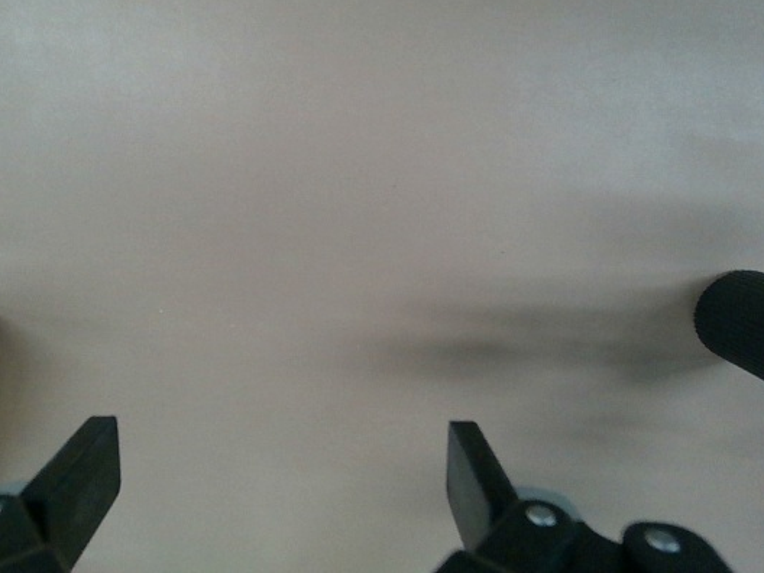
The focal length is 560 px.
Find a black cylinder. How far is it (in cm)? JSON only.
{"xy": [744, 326], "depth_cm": 52.0}
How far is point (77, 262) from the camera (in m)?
0.576
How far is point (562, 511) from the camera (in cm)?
10.8
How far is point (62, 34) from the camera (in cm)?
54.0
